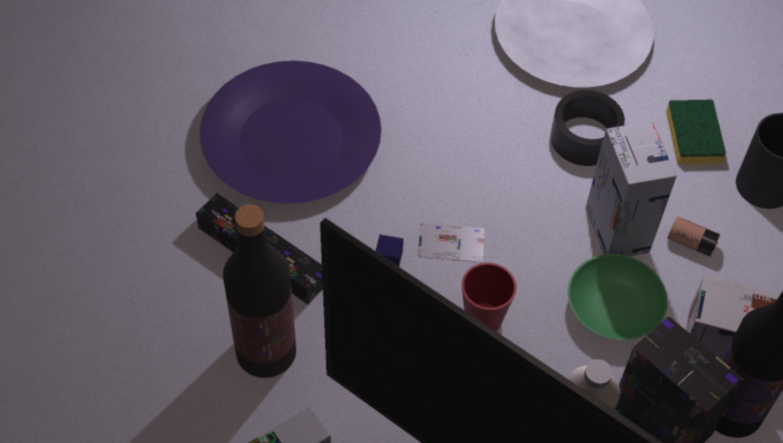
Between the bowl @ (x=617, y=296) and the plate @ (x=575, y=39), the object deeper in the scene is the plate.
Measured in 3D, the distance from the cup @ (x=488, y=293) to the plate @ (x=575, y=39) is 0.48 meters.
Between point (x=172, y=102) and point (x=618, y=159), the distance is 0.65 meters.
